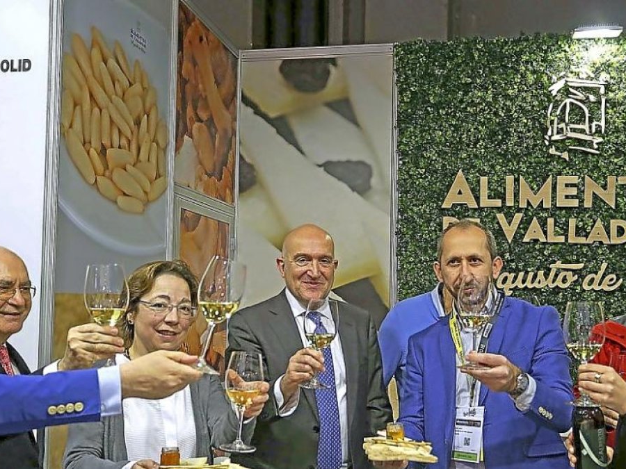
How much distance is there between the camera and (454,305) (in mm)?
3602

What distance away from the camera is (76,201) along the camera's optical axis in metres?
4.66

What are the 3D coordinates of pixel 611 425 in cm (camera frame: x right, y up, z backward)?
(103, -66, -326)

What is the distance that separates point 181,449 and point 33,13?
2.45m

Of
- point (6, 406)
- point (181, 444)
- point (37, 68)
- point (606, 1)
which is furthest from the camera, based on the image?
point (606, 1)

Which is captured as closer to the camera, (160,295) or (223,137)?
(160,295)

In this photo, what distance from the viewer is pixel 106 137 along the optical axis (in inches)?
195

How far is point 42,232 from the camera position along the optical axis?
14.3 feet

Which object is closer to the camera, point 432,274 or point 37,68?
point 37,68

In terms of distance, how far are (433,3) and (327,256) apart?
19.0 ft

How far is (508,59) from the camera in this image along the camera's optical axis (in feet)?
23.0

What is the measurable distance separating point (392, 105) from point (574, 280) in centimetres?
188

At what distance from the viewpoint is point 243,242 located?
7.42m

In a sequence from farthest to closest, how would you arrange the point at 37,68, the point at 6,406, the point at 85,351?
the point at 37,68
the point at 85,351
the point at 6,406

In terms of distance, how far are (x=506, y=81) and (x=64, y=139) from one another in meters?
3.65

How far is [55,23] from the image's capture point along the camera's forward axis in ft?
14.7

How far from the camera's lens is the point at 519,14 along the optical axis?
911 centimetres

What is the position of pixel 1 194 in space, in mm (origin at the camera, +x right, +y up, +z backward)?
(-1417, 184, -4373)

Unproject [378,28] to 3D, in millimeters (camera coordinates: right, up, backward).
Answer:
(620, 1961, -9066)

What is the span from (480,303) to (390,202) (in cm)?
426

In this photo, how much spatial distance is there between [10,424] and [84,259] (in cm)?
274

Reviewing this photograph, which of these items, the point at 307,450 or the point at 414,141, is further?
the point at 414,141

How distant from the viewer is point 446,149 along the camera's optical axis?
7089 mm
